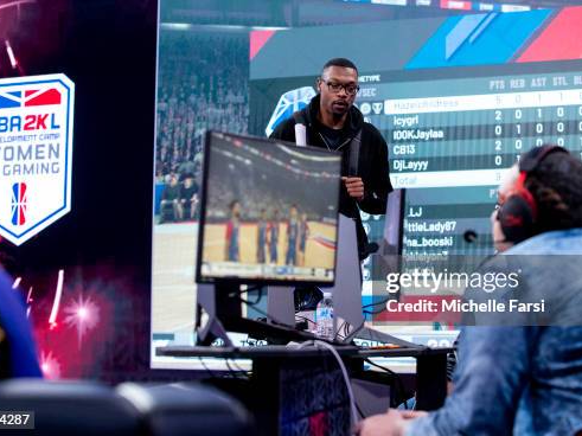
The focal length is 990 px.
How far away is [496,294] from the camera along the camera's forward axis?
217cm

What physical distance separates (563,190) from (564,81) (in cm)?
367

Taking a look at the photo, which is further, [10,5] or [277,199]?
[10,5]

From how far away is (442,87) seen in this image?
550 centimetres

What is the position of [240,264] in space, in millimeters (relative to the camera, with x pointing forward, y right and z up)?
(2254, -115, -106)

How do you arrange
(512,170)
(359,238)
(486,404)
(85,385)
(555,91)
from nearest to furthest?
1. (85,385)
2. (486,404)
3. (512,170)
4. (359,238)
5. (555,91)

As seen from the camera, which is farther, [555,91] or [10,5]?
[10,5]

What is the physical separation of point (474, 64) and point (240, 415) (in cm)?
503

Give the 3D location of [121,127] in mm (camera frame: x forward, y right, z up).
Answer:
(6143, -1044, 559)

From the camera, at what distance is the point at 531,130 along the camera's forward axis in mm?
5390

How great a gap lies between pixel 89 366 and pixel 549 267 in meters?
4.86

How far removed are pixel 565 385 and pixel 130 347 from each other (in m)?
4.62

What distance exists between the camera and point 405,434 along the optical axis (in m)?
1.83

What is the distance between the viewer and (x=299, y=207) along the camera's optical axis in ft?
7.88

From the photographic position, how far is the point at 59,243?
632 centimetres

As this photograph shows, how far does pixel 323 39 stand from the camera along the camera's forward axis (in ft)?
18.8

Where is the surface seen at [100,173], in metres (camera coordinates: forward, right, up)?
(6.18, -1.18, 0.28)

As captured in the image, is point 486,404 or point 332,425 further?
point 332,425

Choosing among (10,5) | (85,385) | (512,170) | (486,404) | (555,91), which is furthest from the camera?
(10,5)

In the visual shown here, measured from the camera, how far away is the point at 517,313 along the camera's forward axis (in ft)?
5.68

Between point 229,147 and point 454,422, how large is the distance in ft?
2.76

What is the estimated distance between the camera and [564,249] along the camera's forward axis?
1793 millimetres

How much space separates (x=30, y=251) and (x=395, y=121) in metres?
2.52
